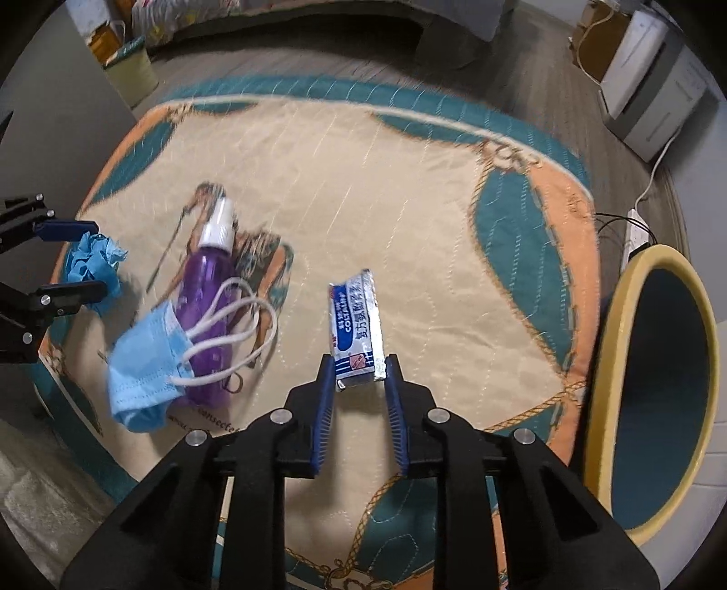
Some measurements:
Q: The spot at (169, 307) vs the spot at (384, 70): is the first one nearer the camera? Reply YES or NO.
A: YES
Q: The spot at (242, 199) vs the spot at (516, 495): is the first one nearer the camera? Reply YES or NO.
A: NO
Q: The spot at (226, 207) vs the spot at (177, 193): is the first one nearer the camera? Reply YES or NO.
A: YES
